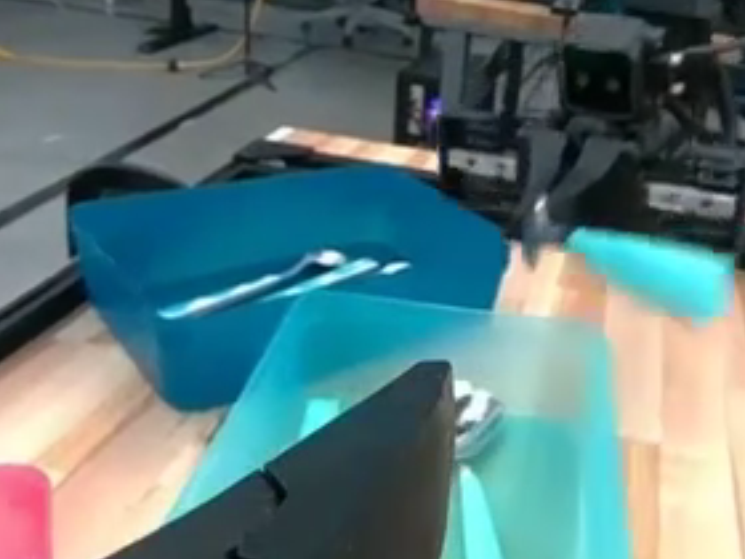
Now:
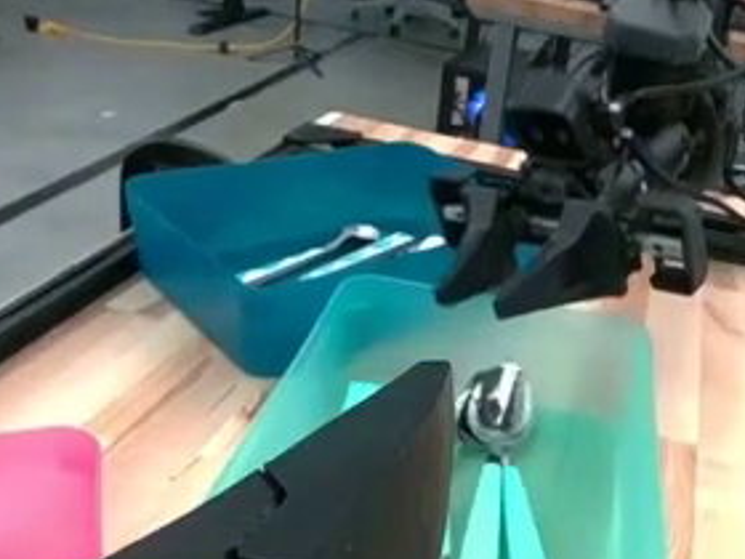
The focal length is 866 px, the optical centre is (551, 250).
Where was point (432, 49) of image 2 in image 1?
[385, 58]
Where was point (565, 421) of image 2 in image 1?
[527, 426]
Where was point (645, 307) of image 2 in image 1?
[603, 310]
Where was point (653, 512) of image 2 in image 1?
[615, 514]
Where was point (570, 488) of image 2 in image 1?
[535, 494]
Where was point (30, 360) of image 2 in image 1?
out of view
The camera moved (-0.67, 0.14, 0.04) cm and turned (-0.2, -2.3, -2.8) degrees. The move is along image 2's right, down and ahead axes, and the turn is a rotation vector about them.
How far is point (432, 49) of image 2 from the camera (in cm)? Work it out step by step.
Same point in image 1: (385, 58)
Lens distortion: small
Without the rotation = (385, 58) rotated by (0.2, 2.3, 2.8) degrees = (430, 49)
Shift in x = 430 - 432 = -2 px, too small to triangulate
Estimated depth ~ 460.7 cm
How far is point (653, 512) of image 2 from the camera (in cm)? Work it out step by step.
Same point in image 1: (615, 514)
Lens distortion: small
Without the rotation = (615, 514) rotated by (0.2, 2.3, 2.8) degrees = (637, 515)
Shift in x = 637 - 653 = -16 px
Pixels from centre = 637 - 551 = 86 px
Depth = (focal length * move right - pixels from centre * move ahead) / shift = (866 * (-0.67) - 86 * 0.04) / (-16) = (-580.22 - 3.44) / (-16) = -583.66 / (-16) = 36.5 cm
